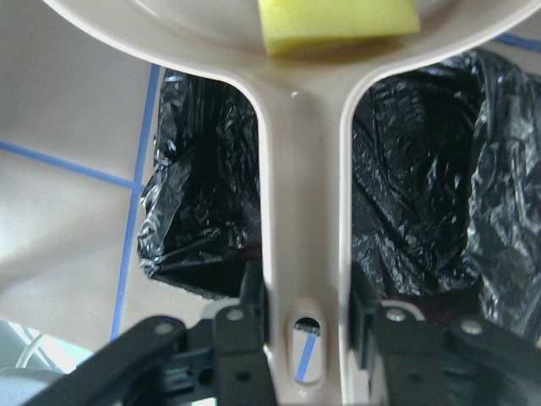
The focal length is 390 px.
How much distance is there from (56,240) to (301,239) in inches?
17.56

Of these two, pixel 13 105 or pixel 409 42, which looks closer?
pixel 409 42

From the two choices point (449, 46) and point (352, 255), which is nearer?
point (449, 46)

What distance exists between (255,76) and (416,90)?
27.1 centimetres

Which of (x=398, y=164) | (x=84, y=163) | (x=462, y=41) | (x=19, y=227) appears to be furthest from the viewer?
(x=19, y=227)

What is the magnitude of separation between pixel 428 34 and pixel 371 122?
0.745ft

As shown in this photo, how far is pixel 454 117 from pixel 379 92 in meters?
0.07

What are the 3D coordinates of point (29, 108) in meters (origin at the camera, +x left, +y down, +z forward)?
(0.292, -0.111, 0.464)

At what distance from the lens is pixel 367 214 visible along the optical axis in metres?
0.39

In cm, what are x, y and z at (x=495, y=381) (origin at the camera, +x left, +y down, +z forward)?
(-5.6, 4.5, 9.8)

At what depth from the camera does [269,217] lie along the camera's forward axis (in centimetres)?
14.2

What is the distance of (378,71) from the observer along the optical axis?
136 millimetres

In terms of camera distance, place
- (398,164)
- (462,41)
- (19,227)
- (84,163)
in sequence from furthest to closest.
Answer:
(19,227)
(84,163)
(398,164)
(462,41)

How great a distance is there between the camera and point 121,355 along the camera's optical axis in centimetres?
9.4

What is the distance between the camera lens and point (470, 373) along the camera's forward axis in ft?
0.34

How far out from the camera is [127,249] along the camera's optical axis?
470 mm

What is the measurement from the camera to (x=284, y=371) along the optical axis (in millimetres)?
145

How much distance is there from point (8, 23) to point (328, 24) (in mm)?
483

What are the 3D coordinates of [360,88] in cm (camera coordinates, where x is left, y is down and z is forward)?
(-3.0, -3.9, 13.5)

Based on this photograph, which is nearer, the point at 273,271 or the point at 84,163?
the point at 273,271

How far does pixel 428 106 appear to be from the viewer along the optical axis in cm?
36.5

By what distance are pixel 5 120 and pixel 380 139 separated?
0.44 meters

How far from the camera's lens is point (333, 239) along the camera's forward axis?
0.463 ft
